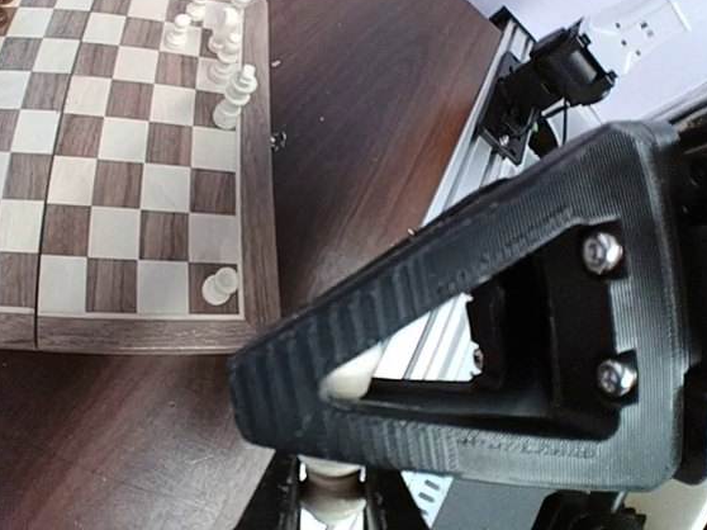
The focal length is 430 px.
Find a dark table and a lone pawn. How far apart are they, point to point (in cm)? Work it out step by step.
Dark table: at (355, 75), depth: about 38.2 cm
Lone pawn: at (219, 287), depth: about 23.5 cm
Gap in the image plane: about 20.1 cm
Depth gap = 38.2 - 23.5 = 14.7 cm
Distance = sqrt(gap in the image plane^2 + depth gap^2) = sqrt(20.1^2 + 14.7^2) = 24.9 cm
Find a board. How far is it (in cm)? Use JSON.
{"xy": [141, 325], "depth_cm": 21.7}
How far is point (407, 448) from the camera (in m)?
0.062
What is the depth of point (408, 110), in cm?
40.0
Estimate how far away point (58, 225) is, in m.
0.209
